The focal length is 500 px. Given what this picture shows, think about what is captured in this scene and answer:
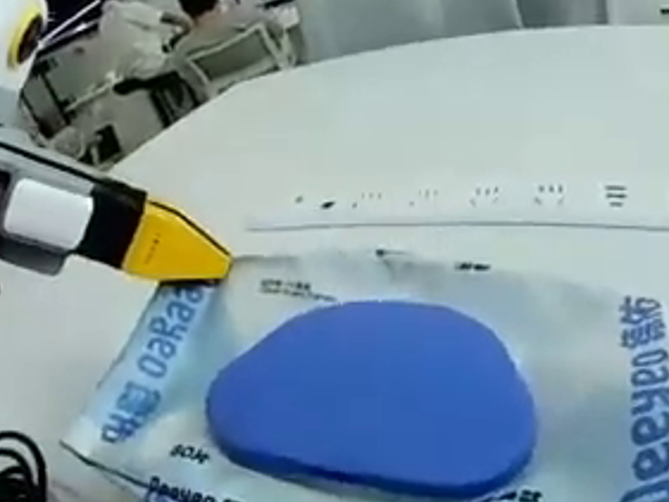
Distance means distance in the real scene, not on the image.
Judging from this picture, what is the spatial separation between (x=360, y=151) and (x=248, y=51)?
2240mm

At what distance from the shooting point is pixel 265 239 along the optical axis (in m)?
0.375

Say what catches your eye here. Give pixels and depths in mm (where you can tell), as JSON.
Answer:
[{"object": "clear tissue pack", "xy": [372, 393]}, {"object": "white power strip", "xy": [467, 198], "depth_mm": 337}]

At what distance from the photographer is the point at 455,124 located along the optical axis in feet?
1.509

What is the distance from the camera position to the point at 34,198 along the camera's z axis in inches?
6.09

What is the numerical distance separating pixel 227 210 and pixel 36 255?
28.0 centimetres

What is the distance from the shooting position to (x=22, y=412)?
0.286 metres

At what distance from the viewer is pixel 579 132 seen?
38.5 cm

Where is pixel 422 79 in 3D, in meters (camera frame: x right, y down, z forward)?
(0.119, -0.227, 0.635)

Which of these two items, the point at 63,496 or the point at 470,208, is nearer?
the point at 63,496

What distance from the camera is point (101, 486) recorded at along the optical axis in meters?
0.212

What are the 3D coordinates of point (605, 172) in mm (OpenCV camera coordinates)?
(193, -61, 322)

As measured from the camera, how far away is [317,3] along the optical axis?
102.2cm

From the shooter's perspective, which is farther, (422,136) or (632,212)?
(422,136)

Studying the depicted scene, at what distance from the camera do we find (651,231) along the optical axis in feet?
0.836

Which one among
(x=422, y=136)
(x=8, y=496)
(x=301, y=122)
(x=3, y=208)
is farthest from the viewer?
(x=301, y=122)

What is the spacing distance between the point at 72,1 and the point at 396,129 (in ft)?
19.421

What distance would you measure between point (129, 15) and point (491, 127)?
10.729 ft
